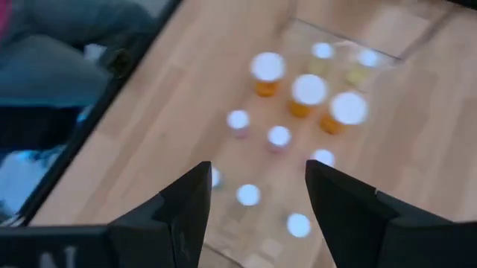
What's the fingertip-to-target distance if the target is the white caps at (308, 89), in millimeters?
~249mm
